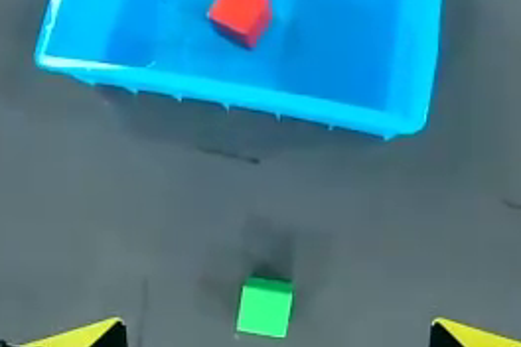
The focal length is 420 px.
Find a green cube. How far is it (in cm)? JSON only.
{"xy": [265, 296], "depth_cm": 23.7}
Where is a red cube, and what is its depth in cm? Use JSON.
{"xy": [243, 10], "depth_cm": 23.9}
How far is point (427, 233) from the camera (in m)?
0.265
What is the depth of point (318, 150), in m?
0.268
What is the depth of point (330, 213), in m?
0.267
